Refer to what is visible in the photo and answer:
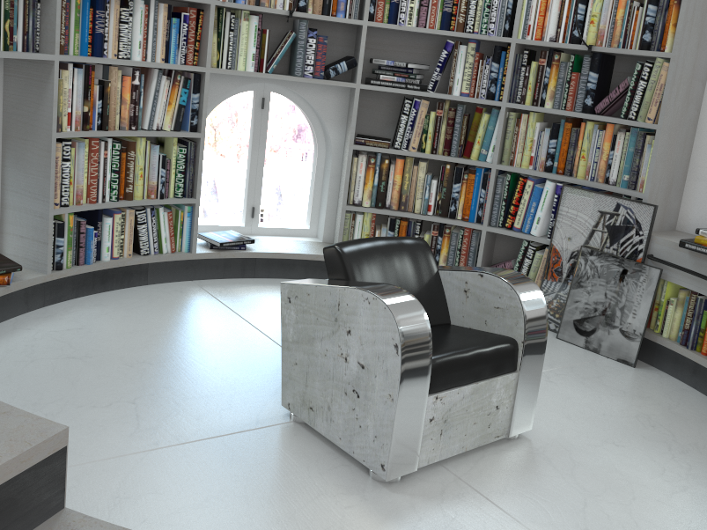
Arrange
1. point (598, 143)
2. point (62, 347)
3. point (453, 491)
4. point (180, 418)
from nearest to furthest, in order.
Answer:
point (453, 491) < point (180, 418) < point (62, 347) < point (598, 143)

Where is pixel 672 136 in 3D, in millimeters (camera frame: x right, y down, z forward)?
(1734, -697, 4197)

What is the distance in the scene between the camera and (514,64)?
4.65 meters

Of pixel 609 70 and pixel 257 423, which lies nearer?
pixel 257 423

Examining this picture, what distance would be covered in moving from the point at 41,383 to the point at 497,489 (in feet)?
6.10

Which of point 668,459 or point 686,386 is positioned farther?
point 686,386

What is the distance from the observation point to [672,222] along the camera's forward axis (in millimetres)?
4428

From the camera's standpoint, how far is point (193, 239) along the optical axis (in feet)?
15.4

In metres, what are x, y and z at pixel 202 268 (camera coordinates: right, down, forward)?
(-0.92, 0.02, 4.80)

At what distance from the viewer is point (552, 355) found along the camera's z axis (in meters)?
4.25

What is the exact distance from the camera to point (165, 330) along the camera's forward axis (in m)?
3.94

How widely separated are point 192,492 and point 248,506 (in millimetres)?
197

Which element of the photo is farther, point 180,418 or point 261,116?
point 261,116

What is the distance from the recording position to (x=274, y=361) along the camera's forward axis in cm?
372

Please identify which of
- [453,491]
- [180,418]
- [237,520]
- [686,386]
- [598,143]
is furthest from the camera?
[598,143]

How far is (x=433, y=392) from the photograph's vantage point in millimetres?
2798

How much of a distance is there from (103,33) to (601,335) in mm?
3138

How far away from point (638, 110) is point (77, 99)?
299 cm

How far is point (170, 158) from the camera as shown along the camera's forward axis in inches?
179

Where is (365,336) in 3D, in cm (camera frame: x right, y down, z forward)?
(4, 25, 276)

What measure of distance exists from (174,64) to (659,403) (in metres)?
3.09

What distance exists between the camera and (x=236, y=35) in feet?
14.9

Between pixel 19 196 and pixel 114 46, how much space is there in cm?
93
